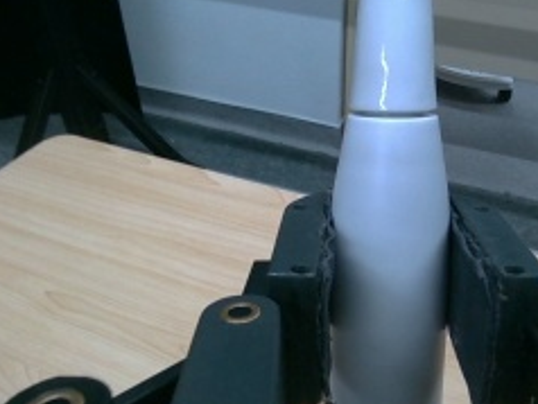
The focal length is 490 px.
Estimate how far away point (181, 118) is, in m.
1.651
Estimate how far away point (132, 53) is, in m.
1.553
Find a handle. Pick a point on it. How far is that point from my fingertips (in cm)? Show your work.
Where the fingertips would meet: pixel (383, 231), depth ≈ 11.2 cm
Handle: pixel (387, 159), depth ≈ 8.6 cm
Ahead = object depth - fingertip depth = 8.6 - 11.2 = -2.6 cm
Right of the fingertips ≈ -0.1 cm
Down from the fingertips ≈ -1.4 cm
Straight-line distance = sqrt(ahead^2 + right^2 + down^2) = sqrt((-2.6)^2 + (-0.1)^2 + (-1.4)^2) = 3.0 cm
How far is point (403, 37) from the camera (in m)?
0.084
